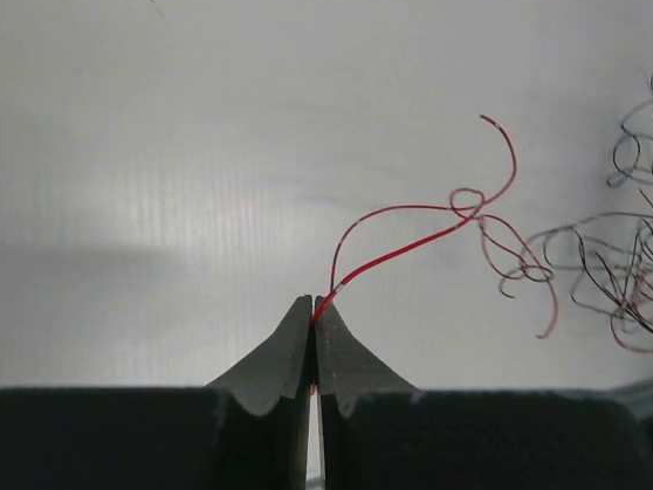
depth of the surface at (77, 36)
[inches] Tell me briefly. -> The surface at (77, 36) is at a depth of 8.3 inches.
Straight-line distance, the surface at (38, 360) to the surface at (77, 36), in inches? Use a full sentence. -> The vector from the surface at (38, 360) to the surface at (77, 36) has a length of 6.2 inches.
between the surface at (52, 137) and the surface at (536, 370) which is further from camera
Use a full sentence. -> Checking the surface at (52, 137) against the surface at (536, 370), the farther from the camera turns out to be the surface at (536, 370).
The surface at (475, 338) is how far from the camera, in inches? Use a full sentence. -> As far as I can tell, the surface at (475, 338) is 14.4 inches from the camera.
